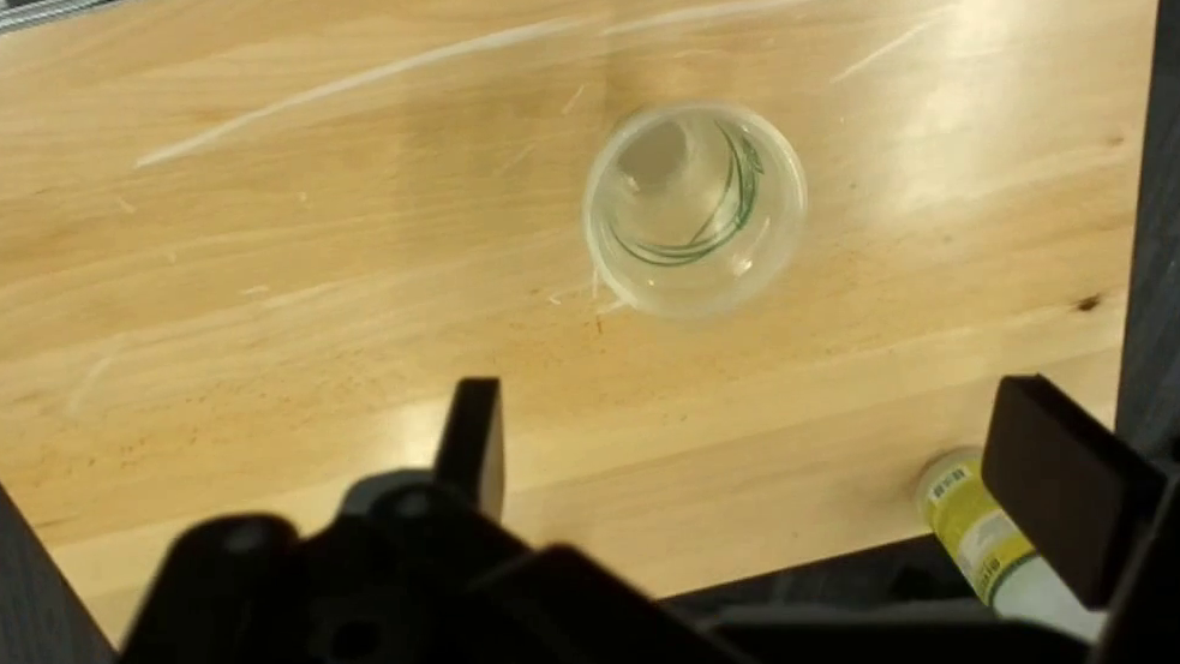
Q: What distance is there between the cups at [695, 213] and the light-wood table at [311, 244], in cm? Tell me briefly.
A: About 21.5 centimetres.
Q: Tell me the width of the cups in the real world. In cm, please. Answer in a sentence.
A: My estimate is 11.9 centimetres.
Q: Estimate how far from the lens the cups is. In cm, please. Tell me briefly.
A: 50.0 centimetres, roughly.
